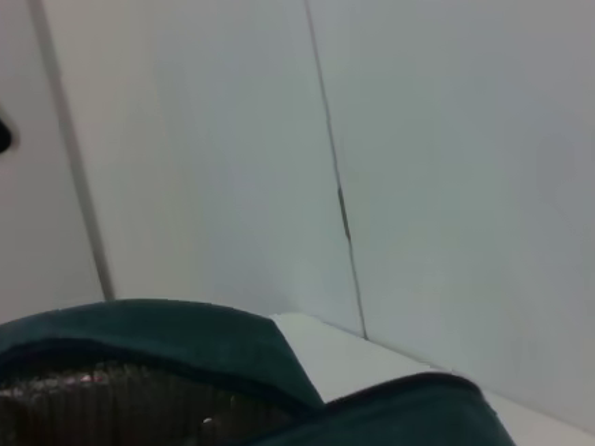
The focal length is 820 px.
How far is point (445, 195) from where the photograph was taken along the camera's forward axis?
0.555 metres

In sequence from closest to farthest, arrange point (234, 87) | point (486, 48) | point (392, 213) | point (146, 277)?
point (486, 48) < point (392, 213) < point (234, 87) < point (146, 277)

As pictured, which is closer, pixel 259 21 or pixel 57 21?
pixel 259 21

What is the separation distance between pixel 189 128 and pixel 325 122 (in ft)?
1.003

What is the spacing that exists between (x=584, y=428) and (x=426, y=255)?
0.162 m

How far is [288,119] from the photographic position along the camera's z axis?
0.740 m

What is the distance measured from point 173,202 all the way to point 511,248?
0.625m

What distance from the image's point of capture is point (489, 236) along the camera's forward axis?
527mm

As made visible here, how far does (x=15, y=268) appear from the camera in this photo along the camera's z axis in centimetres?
141.9

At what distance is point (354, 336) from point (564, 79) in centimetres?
37.5

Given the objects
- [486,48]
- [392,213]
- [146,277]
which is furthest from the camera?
[146,277]

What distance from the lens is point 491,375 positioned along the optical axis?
577 mm

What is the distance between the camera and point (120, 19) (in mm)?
1037

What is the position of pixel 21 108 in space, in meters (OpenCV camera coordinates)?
(-0.451, -0.187, 1.382)

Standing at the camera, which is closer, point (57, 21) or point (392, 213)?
point (392, 213)

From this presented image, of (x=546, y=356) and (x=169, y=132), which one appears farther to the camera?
(x=169, y=132)

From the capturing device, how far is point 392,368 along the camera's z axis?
670 millimetres

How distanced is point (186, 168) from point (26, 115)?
51.3 cm

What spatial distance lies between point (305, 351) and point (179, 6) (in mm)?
388

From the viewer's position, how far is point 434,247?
1.929 feet

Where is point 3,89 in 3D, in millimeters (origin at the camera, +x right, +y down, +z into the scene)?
(-473, -216, 1365)

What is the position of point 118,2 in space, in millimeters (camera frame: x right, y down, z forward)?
(-219, -270, 1029)

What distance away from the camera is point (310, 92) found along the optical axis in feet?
2.273
